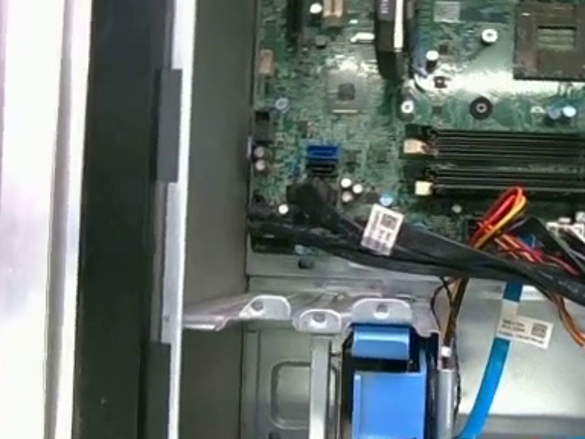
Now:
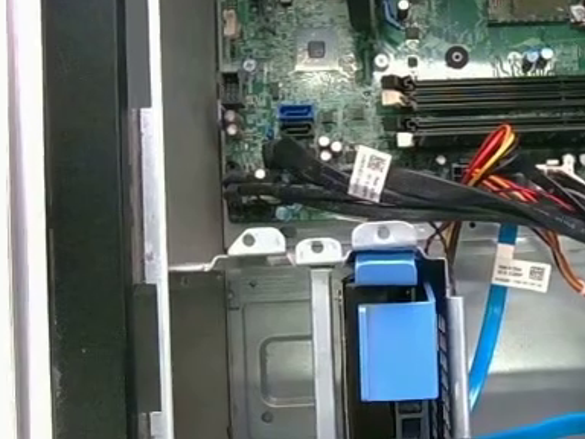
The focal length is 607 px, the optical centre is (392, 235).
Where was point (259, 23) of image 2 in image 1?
[293, 64]
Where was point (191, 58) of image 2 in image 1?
[225, 102]
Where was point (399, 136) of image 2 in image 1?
[418, 184]
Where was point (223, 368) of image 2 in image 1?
[235, 388]
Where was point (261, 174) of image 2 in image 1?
[284, 209]
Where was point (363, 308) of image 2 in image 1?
[358, 376]
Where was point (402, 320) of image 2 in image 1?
[394, 389]
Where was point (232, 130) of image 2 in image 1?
[260, 165]
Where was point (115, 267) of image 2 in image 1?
[134, 328]
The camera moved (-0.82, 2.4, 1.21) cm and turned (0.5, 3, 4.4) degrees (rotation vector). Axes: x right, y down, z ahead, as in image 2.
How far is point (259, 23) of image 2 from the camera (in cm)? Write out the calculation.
In image 1: (293, 64)
Lens distortion: small
Without the rotation = (293, 64) rotated by (-0.5, -3, -4.4) degrees = (248, 77)
Shift in y = 77 - 23 = 54 px
Pixels from centre = 77 - 235 = -158 px
Depth = (focal length * move down - pixels from centre * move ahead) / shift = (607 * 2.4 - (-158) * 1.21) / 54 = (1456.8 - (-191.18)) / 54 = 1647.98 / 54 = 30.5 cm
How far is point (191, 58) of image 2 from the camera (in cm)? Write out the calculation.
In image 1: (225, 102)
Lens distortion: small
Without the rotation = (225, 102) rotated by (-0.5, -3, -4.4) degrees = (181, 120)
Shift in y = 120 - 58 = 62 px
Pixels from centre = 120 - 235 = -115 px
Depth = (focal length * move down - pixels from centre * move ahead) / shift = (607 * 2.4 - (-115) * 1.21) / 62 = (1456.8 - (-139.15)) / 62 = 1595.95 / 62 = 25.7 cm
